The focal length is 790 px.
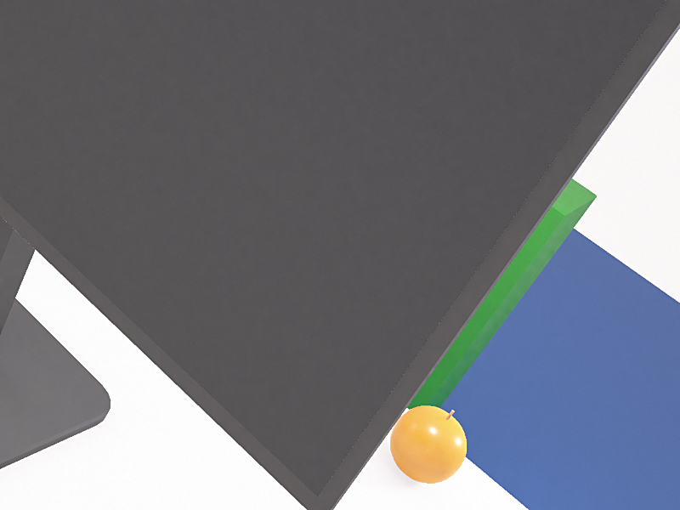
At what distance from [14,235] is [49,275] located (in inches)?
7.44

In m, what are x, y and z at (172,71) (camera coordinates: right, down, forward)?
(-0.084, -0.092, 0.399)

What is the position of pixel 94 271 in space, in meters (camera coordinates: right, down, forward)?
(-0.138, 0.009, 0.446)

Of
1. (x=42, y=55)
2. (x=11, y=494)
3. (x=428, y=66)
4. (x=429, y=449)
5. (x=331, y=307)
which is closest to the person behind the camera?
(x=428, y=66)

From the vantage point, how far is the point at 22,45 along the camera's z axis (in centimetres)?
44.7

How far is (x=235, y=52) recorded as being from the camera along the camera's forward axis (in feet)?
1.247

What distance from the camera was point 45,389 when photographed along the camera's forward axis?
1.801 ft

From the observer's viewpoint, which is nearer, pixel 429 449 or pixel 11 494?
pixel 11 494

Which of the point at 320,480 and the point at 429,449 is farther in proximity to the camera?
the point at 429,449

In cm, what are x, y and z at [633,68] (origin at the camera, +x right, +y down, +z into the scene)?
(11.0, -7.0, 29.8)

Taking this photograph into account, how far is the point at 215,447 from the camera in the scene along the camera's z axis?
0.601 meters

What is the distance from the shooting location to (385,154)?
13.81 inches

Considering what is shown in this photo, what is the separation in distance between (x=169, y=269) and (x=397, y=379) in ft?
0.452

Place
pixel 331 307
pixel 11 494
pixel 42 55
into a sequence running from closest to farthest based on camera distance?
1. pixel 331 307
2. pixel 42 55
3. pixel 11 494

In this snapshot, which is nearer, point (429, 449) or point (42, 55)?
point (42, 55)

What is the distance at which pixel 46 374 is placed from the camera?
22.10 inches

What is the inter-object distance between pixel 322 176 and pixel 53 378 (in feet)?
0.988

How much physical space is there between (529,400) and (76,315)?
2190mm

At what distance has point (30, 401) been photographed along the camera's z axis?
53.3cm

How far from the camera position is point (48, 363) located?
57.2 centimetres

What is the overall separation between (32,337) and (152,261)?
21.3 centimetres

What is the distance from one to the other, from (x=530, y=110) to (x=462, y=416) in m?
2.089

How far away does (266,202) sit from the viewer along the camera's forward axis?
38.4cm
